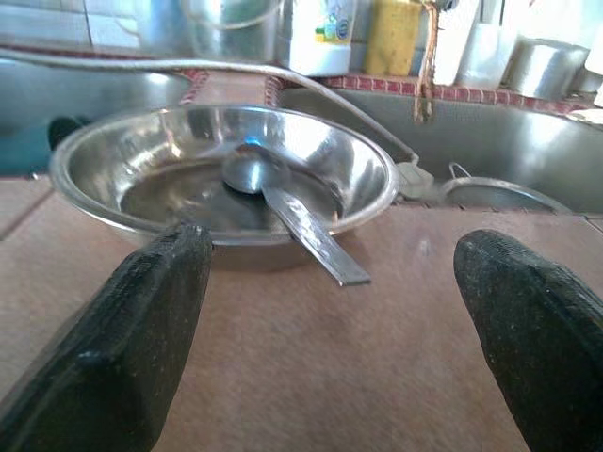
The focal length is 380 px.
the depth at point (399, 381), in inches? 4.6 inches
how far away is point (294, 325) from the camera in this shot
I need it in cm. 13.1 centimeters
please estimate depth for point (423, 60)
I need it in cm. 51.5 centimeters
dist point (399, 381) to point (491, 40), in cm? 53.2 centimeters
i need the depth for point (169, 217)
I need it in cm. 17.9 centimeters
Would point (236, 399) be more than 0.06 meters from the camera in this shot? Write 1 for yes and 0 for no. 1
